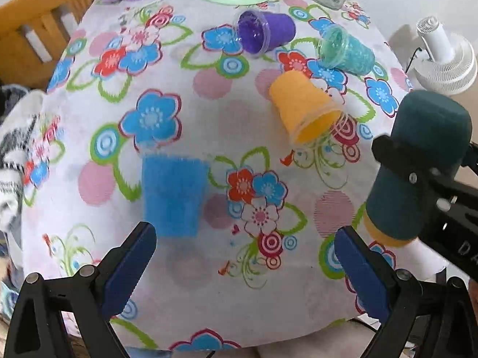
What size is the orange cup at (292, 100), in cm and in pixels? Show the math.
Physical size ~ 9.3 cm
Edges: (273, 80), (324, 134)
Size in pixels = sqrt((324 - 273)**2 + (134 - 80)**2) = 74 px
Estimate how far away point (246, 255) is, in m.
0.225
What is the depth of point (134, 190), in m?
0.234
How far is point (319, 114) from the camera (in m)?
0.211
